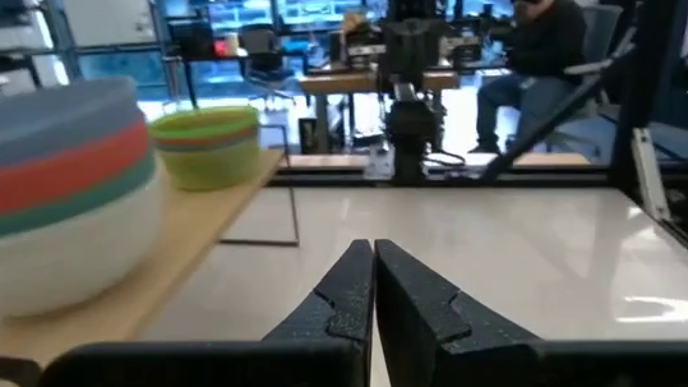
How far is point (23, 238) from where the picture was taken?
Approx. 8.1 inches.

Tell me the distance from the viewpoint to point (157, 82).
Approx. 182.6 inches.

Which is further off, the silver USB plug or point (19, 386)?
Not in view.

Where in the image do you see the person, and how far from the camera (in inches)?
(553, 42), 119.1 inches

